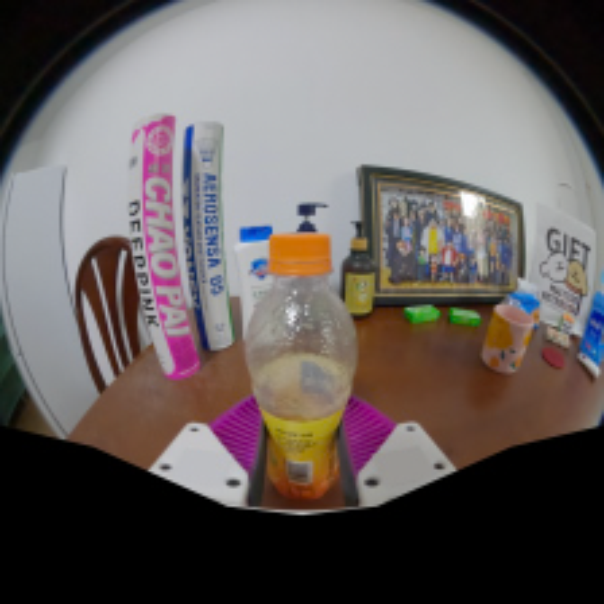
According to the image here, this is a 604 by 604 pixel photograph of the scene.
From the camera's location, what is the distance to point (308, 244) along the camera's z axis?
0.311ft

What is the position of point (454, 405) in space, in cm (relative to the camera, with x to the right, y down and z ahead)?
(20.4, 14.2, 24.5)

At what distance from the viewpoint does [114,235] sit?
567 millimetres

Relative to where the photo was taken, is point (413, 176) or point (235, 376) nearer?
point (235, 376)

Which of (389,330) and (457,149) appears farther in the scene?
(457,149)

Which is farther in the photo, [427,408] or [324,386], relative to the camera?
[427,408]

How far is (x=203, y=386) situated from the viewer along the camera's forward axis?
1.003ft

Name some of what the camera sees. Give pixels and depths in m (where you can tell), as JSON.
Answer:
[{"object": "clear plastic bottle", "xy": [303, 373]}, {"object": "dark small bottle", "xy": [359, 273], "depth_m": 0.468}, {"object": "brown wooden table", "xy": [432, 384], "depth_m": 0.295}, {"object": "chair", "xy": [109, 297], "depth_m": 0.528}, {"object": "pump bottle", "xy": [308, 230]}, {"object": "orange cup", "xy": [508, 333]}]

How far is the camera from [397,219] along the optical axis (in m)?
0.533

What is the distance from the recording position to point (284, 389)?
9.3 centimetres

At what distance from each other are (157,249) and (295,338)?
25.7 centimetres

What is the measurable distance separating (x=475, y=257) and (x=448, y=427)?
1.750 ft

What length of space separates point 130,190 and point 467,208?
766 millimetres

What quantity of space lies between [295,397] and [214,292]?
31.2 centimetres

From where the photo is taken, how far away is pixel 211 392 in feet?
0.969

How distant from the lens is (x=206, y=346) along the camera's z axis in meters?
0.398

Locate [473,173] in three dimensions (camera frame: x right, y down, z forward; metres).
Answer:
(0.553, -0.413, 0.522)

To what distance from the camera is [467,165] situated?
51.5cm
